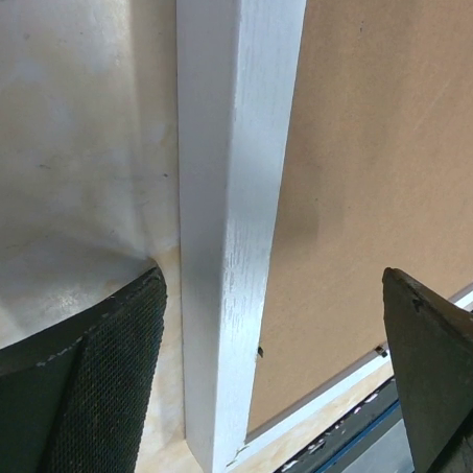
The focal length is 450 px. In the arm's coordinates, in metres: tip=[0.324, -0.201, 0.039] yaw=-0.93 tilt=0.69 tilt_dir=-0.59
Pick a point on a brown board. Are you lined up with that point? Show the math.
Brown board: pixel (468, 68)
Spot straight below the gripper: (272, 278)
Offset right in the image ≈ 0.123 m
Offset up in the image ≈ 0.040 m
Image right, in the arm's axes = (cos(yaw), sin(yaw)) = (cos(-0.93), sin(-0.93)) = (0.598, -0.802)
Image up, in the arm's axes = (-sin(yaw), cos(yaw)) = (0.802, 0.598)
Move = offset right × image right + offset up × image up = 0.123 × (0.598, -0.802) + 0.040 × (0.802, 0.598) = (0.106, -0.075) m
Target = tip + move = (0.324, -0.201) + (0.106, -0.075) = (0.430, -0.276) m
Length of the move = √(0.106² + (-0.075)²) = 0.130 m
Lined up (within 0.02 m)? 0.130 ≥ 0.02, so no
